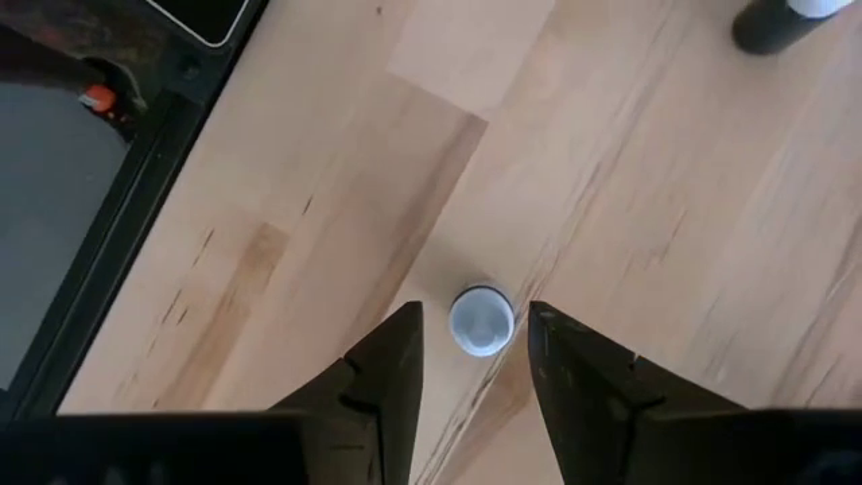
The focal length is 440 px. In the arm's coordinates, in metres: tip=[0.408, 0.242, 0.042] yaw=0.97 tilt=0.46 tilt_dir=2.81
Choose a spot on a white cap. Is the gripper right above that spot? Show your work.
White cap: pixel (481, 321)
Spot straight below the gripper: (479, 313)
Gap right in the picture ≈ 0.000 m
Gap up in the picture ≈ -0.002 m
Picture right, in the arm's axes = (cos(yaw), sin(yaw)) = (cos(0.97), sin(0.97)) = (0.565, 0.825)
Picture up, in the arm's axes = (-sin(yaw), cos(yaw)) = (-0.825, 0.565)
Move = gap right · picture right + gap up · picture up = 0.000 · (0.565, 0.825) + (-0.002) · (-0.825, 0.565) = (0.002, -0.001) m
Target = tip + move = (0.408, 0.242) + (0.002, -0.001) = (0.410, 0.241) m
Length of the move = √(0.002² + (-0.001)²) = 0.002 m
Lined up (within 0.02 m)? 0.002 < 0.02, so yes
